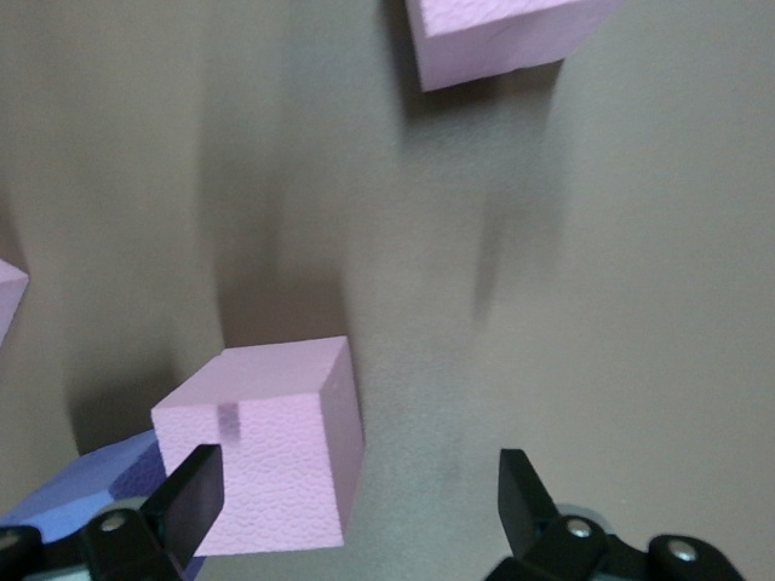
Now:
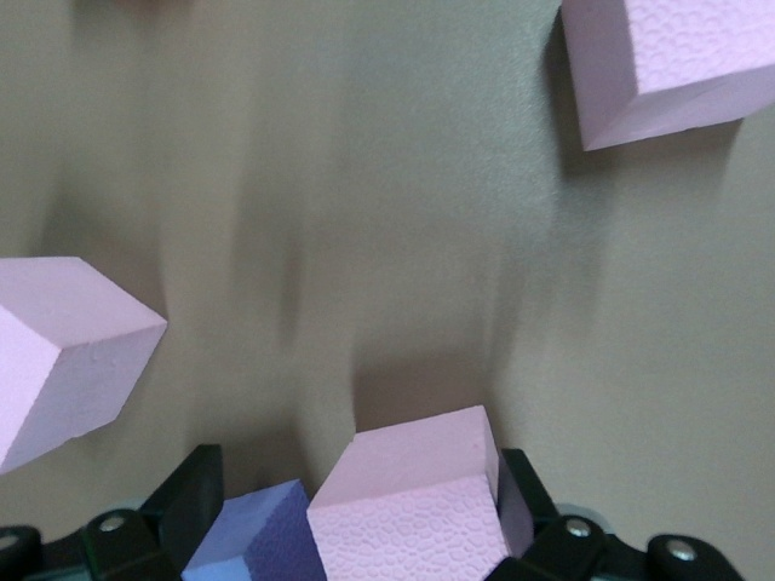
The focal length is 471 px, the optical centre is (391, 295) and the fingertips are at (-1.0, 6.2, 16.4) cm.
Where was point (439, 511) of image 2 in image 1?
[274, 421]
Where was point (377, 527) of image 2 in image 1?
[216, 429]
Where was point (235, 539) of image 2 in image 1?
[104, 473]
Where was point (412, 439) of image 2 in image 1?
[271, 359]
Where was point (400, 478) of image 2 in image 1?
[245, 390]
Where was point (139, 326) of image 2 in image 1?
out of view
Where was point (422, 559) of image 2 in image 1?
[254, 461]
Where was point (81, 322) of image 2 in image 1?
out of view
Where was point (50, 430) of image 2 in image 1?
out of view
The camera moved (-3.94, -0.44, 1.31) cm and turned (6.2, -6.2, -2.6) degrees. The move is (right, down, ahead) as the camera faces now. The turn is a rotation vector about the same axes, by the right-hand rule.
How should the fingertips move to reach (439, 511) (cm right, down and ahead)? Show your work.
In image 1: (274, 421)
Lens distortion: small
Corrected for the turn = (274, 421) rotated by (-6.2, 6.2, 2.6) degrees = (317, 470)
Disparity in x = 317 - 439 = -122 px
Pixels from centre = 317 - 391 = -74 px
Depth = (focal length * move right - pixels from centre * move ahead) / disparity = (471 * (-3.94) - (-74) * 1.31) / (-122) = (-1855.74 - (-96.94)) / (-122) = -1758.8 / (-122) = 14.4 cm
Right of the camera = (x - centre x) * depth / focal length = (439 - 391) * 14.4 / 471 = 1.5 cm
Down from the camera = (y - centre y) * depth / focal length = (511 - 295) * 14.4 / 471 = 6.6 cm
Offset = (right, down, depth) - fingertips = (1.5, 6.6, 14.4) - (-1.0, 6.2, 16.4) = (2.5, 0.4, -2.0) cm
Between the fingers? maybe
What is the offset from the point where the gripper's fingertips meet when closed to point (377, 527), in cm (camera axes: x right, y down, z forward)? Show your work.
In image 1: (216, 429)
Lens distortion: small
Corrected for the turn = (216, 429) rotated by (-6.2, 6.2, 2.6) degrees = (260, 473)
Disparity in x = 260 - 377 = -117 px
Pixels from centre = 260 - 391 = -131 px
Depth = (focal length * move right - pixels from centre * move ahead) / disparity = (471 * (-3.94) - (-131) * 1.31) / (-117) = (-1855.74 - (-171.61)) / (-117) = -1684.13 / (-117) = 14.4 cm
Right of the camera = (x - centre x) * depth / focal length = (377 - 391) * 14.4 / 471 = -0.4 cm
Down from the camera = (y - centre y) * depth / focal length = (527 - 295) * 14.4 / 471 = 7.1 cm
Offset = (right, down, depth) - fingertips = (-0.4, 7.1, 14.4) - (-1.0, 6.2, 16.4) = (0.6, 0.9, -2.0) cm
Between the fingers? yes
